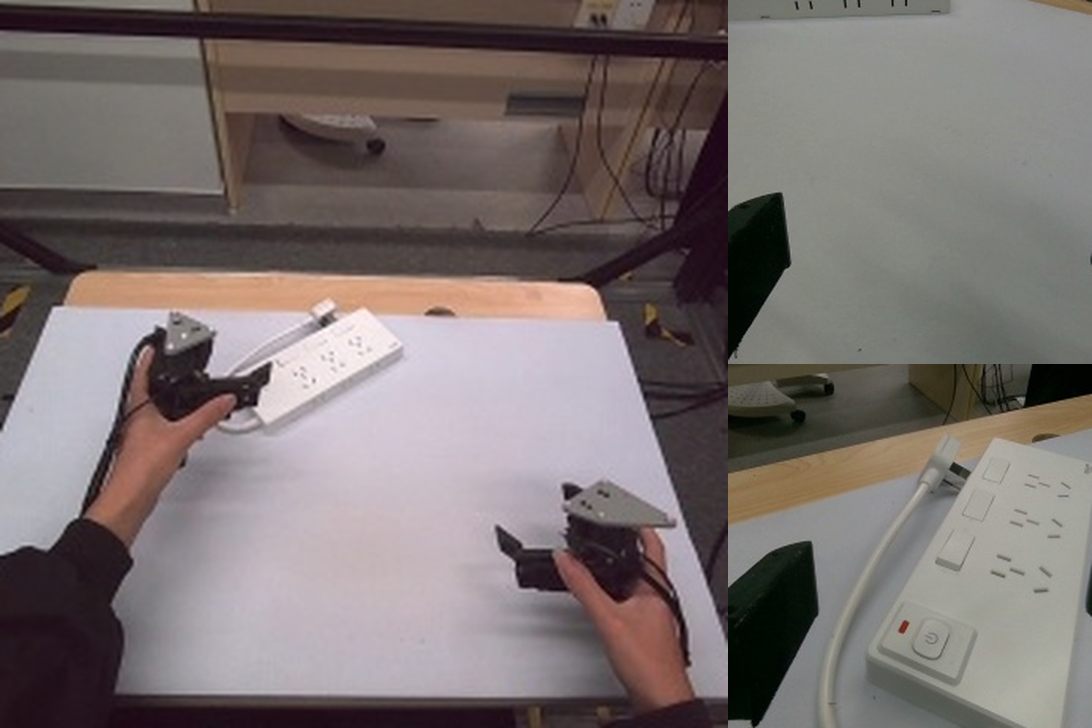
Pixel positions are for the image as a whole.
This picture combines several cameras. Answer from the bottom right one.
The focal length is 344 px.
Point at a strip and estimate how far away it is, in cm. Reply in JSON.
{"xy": [1009, 578], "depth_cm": 18.3}
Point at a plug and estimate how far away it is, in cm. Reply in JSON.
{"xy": [945, 459], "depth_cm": 24.9}
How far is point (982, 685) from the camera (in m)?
0.143
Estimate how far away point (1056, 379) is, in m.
1.103
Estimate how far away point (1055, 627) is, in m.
0.164
